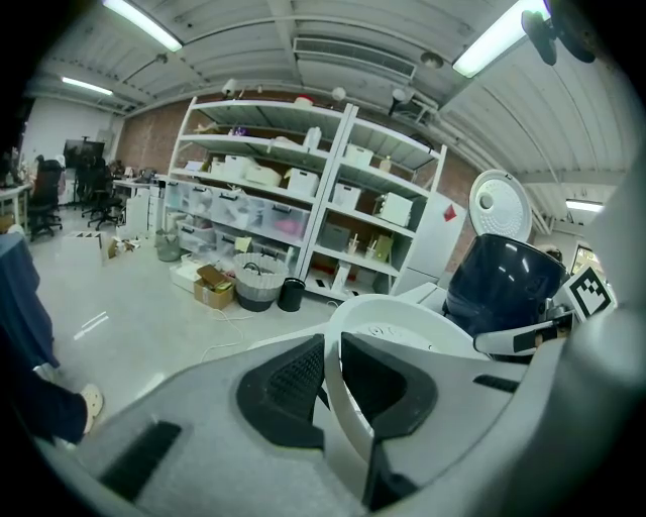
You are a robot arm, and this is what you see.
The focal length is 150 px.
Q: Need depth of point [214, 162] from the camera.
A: About 50.6 in from the camera.
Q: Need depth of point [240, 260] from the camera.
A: About 46.2 in from the camera.
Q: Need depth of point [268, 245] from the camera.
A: About 55.3 in from the camera.
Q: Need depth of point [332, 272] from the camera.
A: About 77.0 in from the camera.
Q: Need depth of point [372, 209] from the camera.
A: About 74.4 in from the camera.
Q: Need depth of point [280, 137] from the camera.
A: About 45.7 in from the camera.
